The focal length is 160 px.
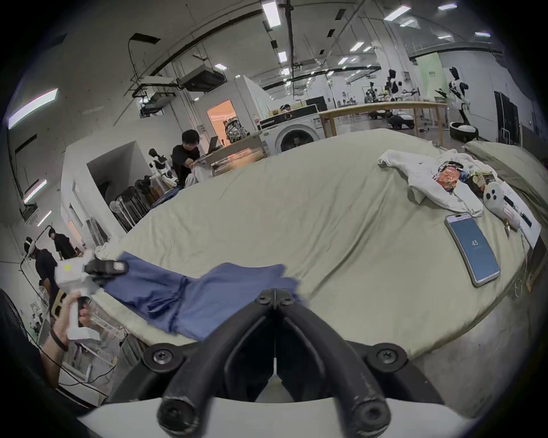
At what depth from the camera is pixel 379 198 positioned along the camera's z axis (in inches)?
12.71

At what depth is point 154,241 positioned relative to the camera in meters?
0.595

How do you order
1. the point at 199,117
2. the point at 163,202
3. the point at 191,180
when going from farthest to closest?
the point at 199,117 > the point at 191,180 > the point at 163,202

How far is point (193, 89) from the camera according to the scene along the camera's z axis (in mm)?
4035

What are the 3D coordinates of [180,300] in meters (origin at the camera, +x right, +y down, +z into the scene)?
(-0.201, 0.174, 0.282)

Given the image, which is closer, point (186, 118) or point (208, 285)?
point (208, 285)

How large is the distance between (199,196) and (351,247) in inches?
33.85

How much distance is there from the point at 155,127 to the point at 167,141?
78.8 cm

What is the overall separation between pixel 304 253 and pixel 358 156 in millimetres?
489

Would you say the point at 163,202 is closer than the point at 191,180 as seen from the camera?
Yes

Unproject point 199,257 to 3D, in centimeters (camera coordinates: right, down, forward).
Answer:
(-19.9, 10.2, 39.9)

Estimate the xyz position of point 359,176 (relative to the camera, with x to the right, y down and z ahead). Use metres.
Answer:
(0.256, -0.130, 0.434)

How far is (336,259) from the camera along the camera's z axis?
25.4 centimetres

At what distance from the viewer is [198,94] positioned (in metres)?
4.955

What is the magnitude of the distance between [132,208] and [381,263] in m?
5.628

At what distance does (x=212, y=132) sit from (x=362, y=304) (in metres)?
7.362

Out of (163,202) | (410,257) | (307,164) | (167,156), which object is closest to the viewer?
(410,257)

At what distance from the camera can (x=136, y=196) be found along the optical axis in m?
3.807

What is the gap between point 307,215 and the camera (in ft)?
1.251

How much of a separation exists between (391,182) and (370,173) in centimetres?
8.9

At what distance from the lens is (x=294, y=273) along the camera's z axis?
0.264m

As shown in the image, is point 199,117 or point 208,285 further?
point 199,117

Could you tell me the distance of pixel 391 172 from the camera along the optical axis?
38.3cm
